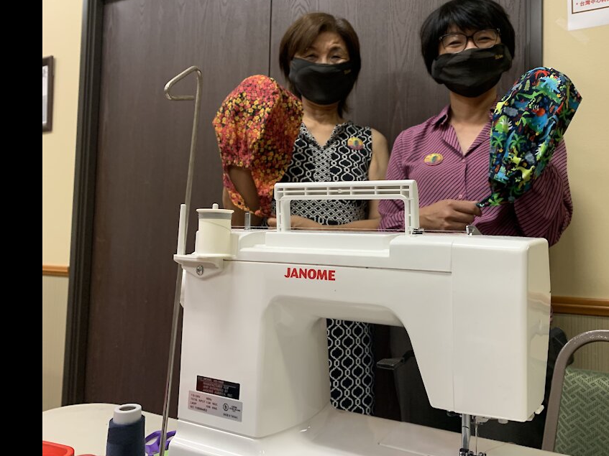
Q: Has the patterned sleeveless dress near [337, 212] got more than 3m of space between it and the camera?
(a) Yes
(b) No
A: (b) No
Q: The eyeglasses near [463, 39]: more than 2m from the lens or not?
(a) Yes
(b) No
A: (b) No
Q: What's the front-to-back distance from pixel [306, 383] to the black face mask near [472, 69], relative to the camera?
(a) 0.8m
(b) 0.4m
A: (b) 0.4m
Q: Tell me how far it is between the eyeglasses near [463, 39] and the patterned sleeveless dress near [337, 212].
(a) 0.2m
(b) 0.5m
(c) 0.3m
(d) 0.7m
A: (b) 0.5m
